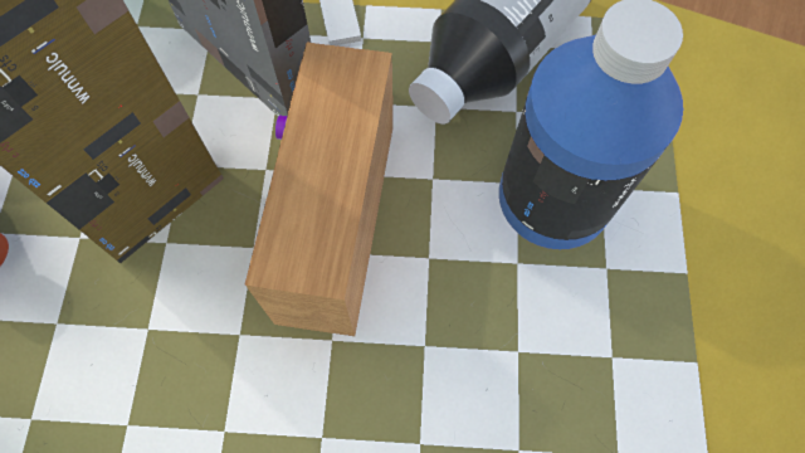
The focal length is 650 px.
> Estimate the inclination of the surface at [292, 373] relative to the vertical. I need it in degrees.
90
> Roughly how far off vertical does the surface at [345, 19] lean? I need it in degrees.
90
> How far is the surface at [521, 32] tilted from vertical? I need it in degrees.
50
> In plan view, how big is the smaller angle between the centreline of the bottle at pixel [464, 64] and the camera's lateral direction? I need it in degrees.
51
